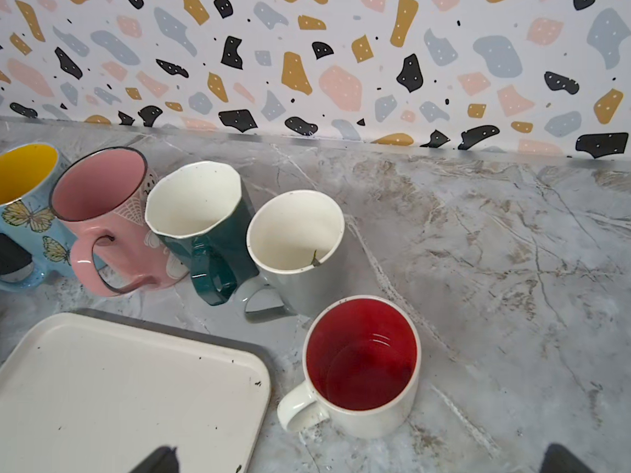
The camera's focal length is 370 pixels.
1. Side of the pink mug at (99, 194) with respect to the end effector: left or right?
left
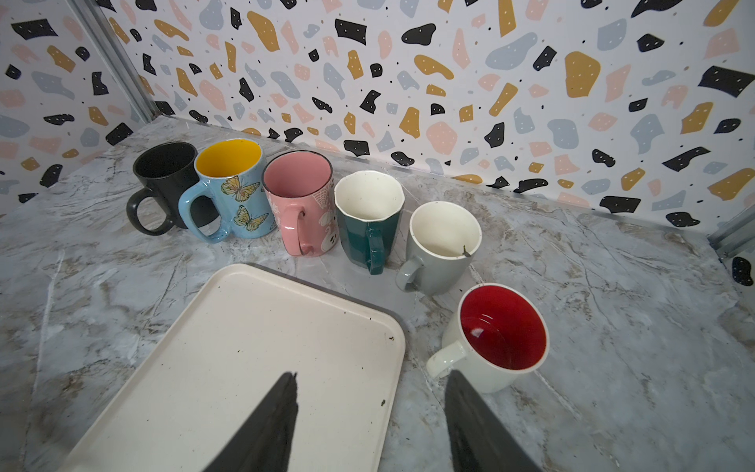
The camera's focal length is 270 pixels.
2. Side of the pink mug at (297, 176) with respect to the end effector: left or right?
left
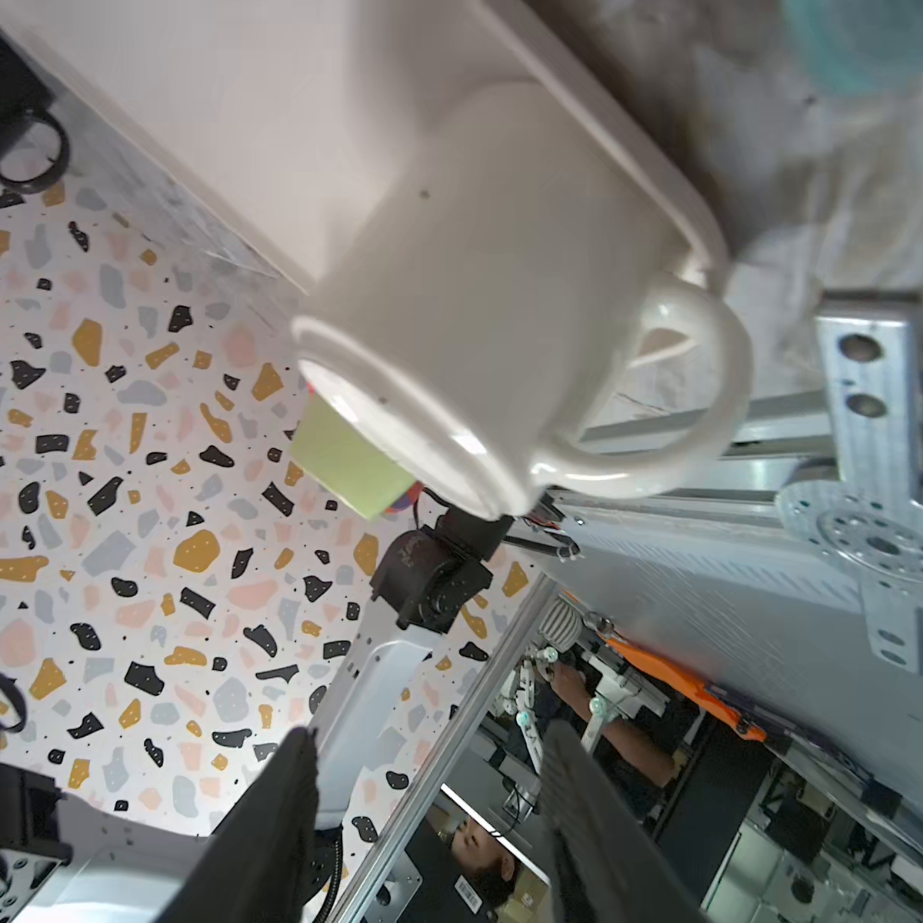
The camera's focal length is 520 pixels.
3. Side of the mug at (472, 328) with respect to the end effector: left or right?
right
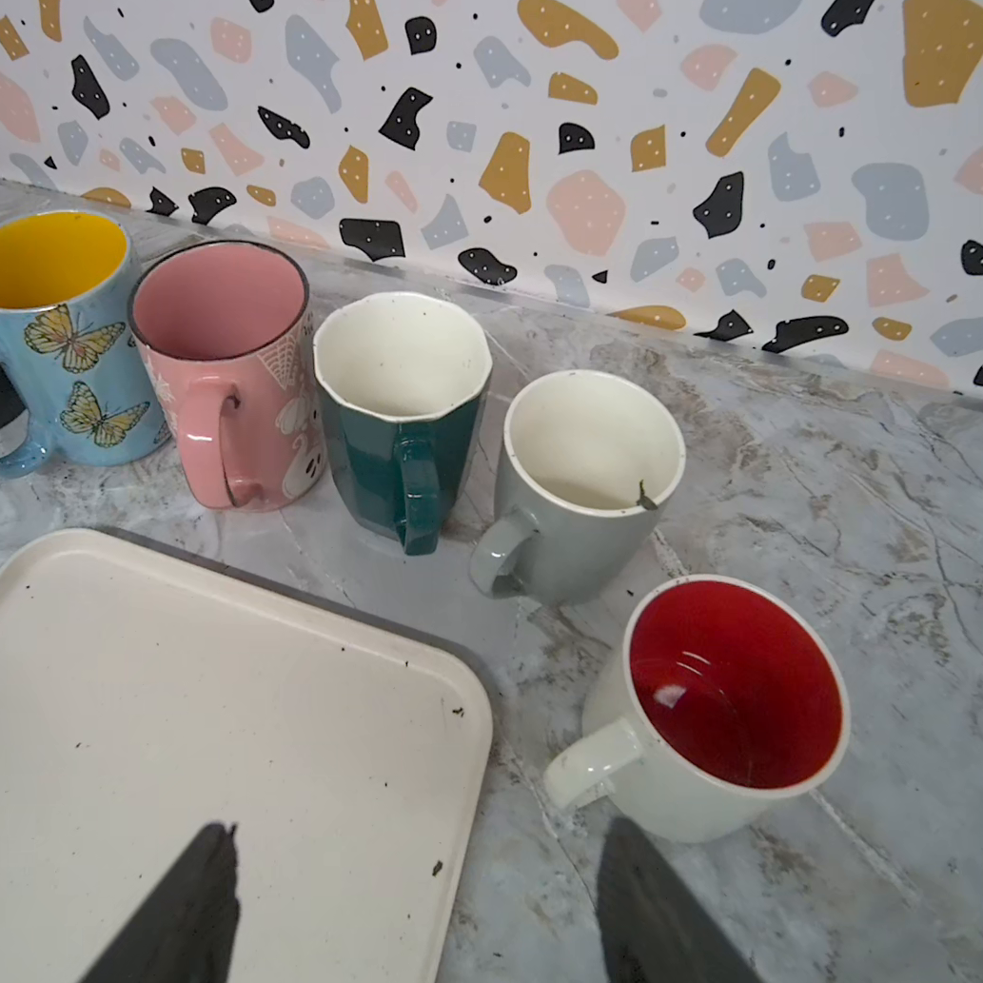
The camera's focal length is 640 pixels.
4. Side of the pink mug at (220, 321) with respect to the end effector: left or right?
left
